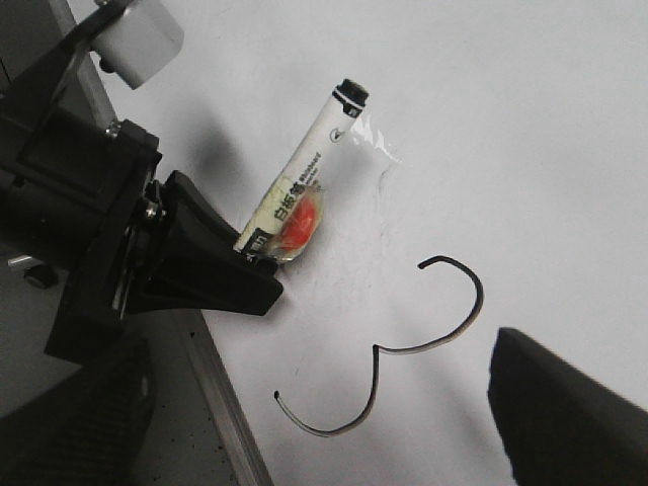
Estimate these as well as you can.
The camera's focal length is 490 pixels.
Work out whether the spot at (73, 317) or the spot at (188, 337) is the more distant one.
1: the spot at (73, 317) 2: the spot at (188, 337)
2
How far are the spot at (267, 436) and the spot at (188, 337) from each other?
1: 82 millimeters 2: 179 millimeters 3: 854 millimeters 4: 391 millimeters
1
Estimate how far from the lens the spot at (6, 360) is.
1: 3702 millimeters 2: 1167 millimeters 3: 655 millimeters 4: 2078 millimeters
2
Hey, which is nearer the camera, the spot at (572, 325) or the spot at (267, 436)?
1: the spot at (267, 436) 2: the spot at (572, 325)
2
Which is farther out, the spot at (44, 163) or the spot at (304, 424)?
1: the spot at (44, 163) 2: the spot at (304, 424)
2
In three-dimensional space, how far apart are the spot at (304, 424) and the spot at (73, 317)?
1: 72 millimeters 2: 37 millimeters 3: 143 millimeters
3
How far apart, point to point, are the spot at (6, 360) and the spot at (44, 163)?
1: 4548 millimeters 2: 2352 millimeters 3: 1217 millimeters
3
